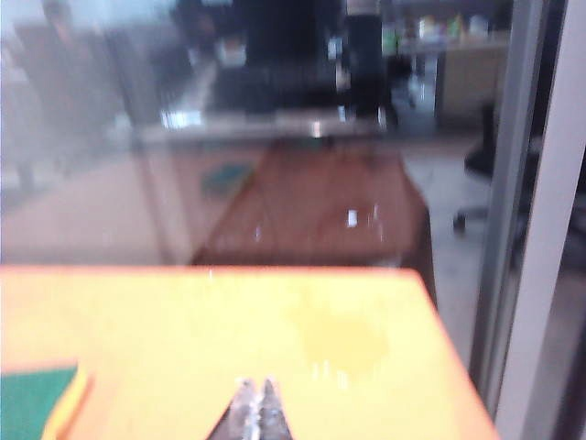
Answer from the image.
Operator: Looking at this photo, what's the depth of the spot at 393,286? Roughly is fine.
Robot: 48 cm
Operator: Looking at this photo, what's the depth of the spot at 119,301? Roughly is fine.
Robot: 49 cm
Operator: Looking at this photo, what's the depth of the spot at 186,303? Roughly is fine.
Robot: 47 cm
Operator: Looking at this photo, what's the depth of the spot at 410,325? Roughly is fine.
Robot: 42 cm
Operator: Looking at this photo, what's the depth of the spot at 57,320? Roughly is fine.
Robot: 46 cm
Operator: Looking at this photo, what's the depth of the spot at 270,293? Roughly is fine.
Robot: 48 cm
